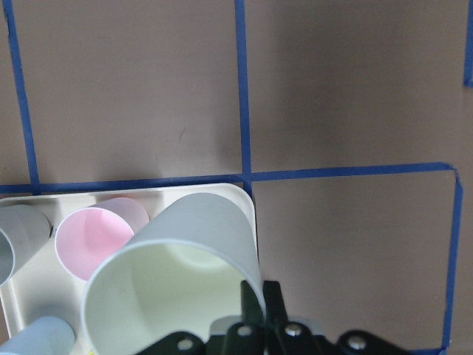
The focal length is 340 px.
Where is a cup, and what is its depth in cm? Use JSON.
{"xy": [97, 229], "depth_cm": 37.4}
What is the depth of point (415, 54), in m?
0.359
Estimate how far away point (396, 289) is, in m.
0.413
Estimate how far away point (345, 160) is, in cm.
38.2
